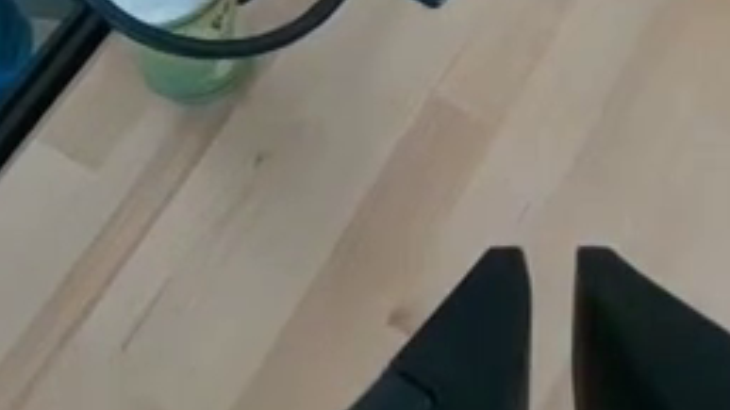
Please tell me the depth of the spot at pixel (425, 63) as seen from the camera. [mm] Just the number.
557

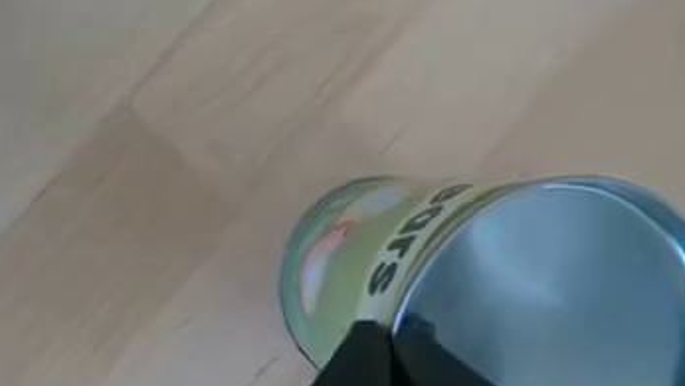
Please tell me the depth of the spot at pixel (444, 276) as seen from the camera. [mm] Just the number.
115

